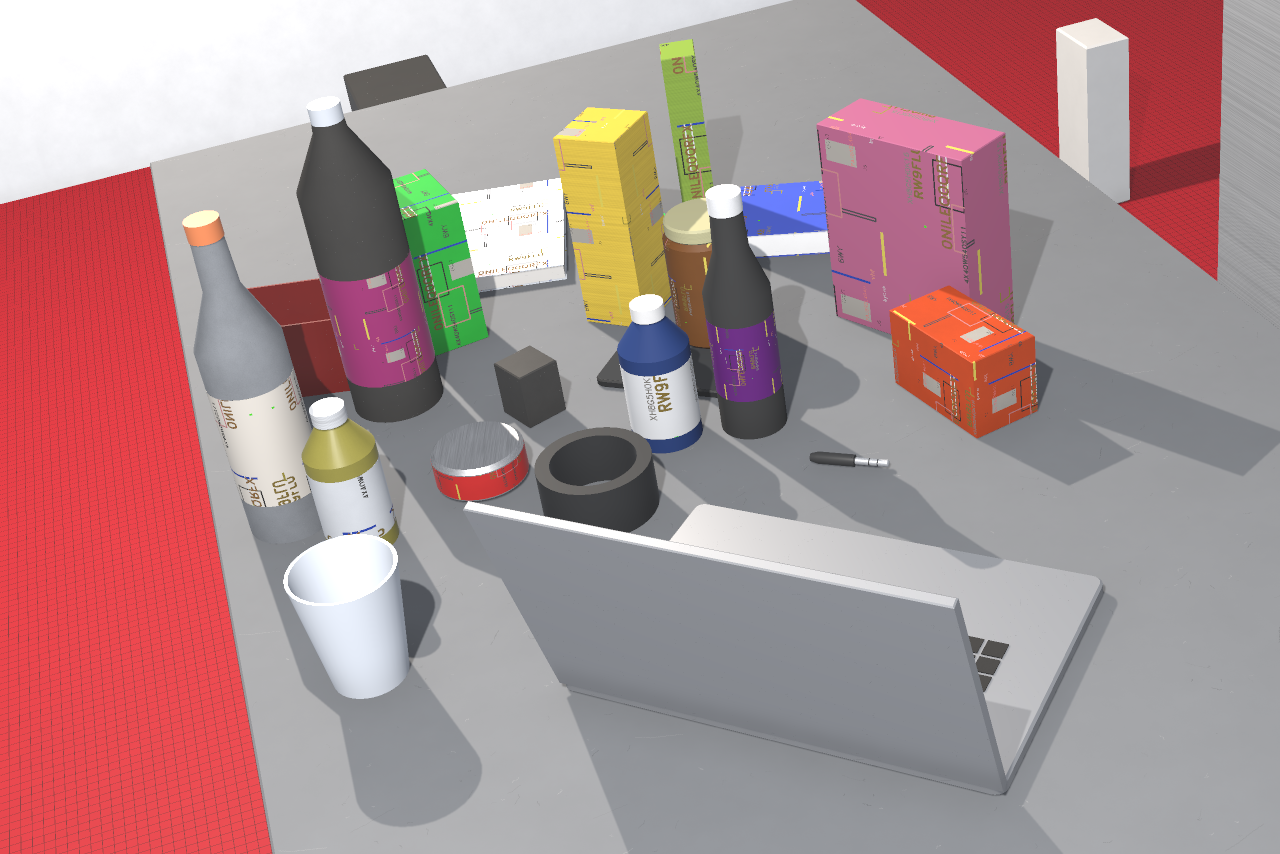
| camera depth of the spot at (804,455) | 5.4 feet |
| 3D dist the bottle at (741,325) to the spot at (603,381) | 0.7 feet |
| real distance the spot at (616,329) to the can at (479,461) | 1.0 feet |
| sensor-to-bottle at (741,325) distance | 5.3 feet |
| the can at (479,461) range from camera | 5.4 feet |
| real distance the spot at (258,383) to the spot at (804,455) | 1.6 feet |
